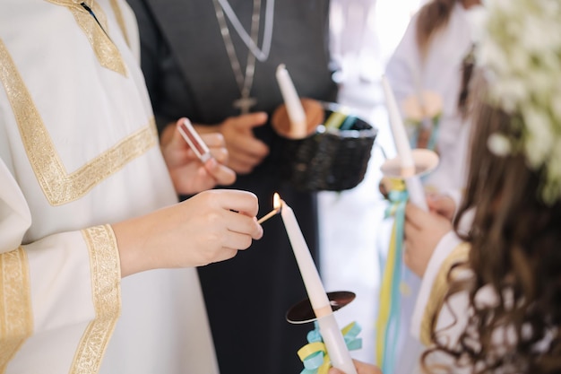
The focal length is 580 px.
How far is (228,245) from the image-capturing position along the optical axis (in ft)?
2.52

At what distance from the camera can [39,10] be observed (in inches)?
31.3

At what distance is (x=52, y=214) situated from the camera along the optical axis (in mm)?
797

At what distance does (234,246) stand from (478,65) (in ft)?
1.26

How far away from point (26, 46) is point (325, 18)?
0.89m

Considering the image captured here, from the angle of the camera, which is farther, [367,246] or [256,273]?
[367,246]

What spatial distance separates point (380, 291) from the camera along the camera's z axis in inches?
44.4

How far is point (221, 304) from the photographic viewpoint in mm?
1636

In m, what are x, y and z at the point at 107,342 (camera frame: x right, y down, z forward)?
(-0.25, 0.22, 0.83)

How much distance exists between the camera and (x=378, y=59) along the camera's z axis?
13.8 ft

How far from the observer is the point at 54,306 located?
2.39 ft

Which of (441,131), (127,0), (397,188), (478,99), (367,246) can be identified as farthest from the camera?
(367,246)

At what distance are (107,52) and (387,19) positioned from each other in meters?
3.30

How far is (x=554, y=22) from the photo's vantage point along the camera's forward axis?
0.55 m

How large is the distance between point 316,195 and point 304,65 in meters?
0.38

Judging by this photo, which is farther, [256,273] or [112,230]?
[256,273]

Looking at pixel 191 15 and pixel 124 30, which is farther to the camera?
pixel 191 15

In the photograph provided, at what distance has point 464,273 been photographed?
37.4 inches

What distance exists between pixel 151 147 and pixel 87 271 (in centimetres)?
30

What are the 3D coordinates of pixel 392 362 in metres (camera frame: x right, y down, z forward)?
(0.24, 0.38, 1.24)

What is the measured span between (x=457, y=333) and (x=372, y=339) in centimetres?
121

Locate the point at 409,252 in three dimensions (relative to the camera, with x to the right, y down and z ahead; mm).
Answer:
(244, 123, 1085)

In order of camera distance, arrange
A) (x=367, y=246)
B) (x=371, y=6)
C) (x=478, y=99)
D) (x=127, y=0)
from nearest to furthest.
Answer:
(x=478, y=99), (x=127, y=0), (x=367, y=246), (x=371, y=6)
